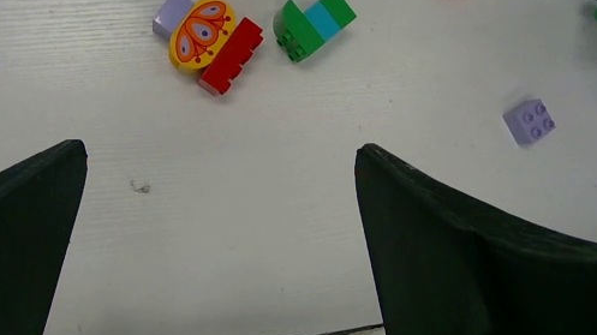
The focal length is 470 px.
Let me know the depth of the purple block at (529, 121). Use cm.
43.0

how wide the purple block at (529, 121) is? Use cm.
3.6

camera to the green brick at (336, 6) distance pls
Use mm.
396

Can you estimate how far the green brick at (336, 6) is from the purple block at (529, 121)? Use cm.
21.3

